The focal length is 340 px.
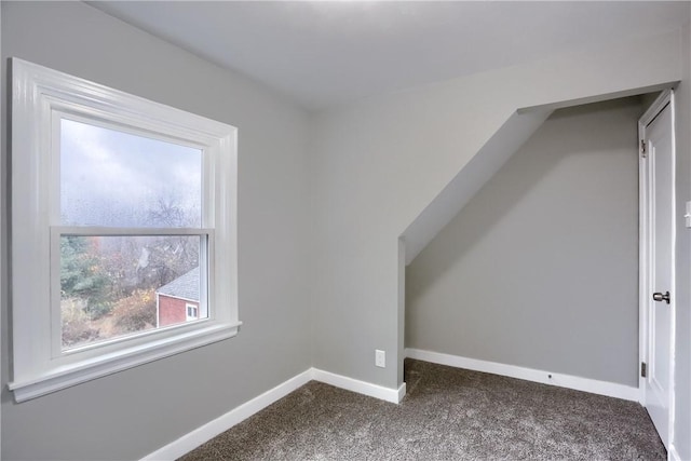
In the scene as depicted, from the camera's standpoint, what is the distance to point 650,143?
222cm

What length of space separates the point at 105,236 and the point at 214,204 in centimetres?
60

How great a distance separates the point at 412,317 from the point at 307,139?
1.94 m

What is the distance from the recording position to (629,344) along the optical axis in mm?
2475

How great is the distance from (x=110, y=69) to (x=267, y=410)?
7.22 feet

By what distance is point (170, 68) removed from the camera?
1.82 metres

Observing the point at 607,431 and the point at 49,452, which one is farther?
the point at 607,431

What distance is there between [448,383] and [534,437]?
30.8 inches

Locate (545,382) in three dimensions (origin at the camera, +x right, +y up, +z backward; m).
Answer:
(1.60, -1.22, -2.73)

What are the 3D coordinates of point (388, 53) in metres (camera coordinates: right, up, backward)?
(0.24, 0.99, -1.90)

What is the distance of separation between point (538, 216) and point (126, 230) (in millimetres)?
2859

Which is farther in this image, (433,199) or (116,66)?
(433,199)

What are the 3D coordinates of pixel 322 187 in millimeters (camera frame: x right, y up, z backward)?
(-190, 354, -2793)

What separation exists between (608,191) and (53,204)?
11.0 feet

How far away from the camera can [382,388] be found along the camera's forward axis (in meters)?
2.51

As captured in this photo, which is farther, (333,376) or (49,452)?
(333,376)

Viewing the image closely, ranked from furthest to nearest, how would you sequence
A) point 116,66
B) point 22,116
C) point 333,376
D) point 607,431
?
point 333,376
point 607,431
point 116,66
point 22,116

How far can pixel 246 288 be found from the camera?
227 cm

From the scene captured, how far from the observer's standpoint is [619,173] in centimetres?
248

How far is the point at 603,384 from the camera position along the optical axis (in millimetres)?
2545

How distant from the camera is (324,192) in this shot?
9.12 ft

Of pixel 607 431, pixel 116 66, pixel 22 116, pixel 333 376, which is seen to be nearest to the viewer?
pixel 22 116

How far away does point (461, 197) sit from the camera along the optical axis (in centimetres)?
275
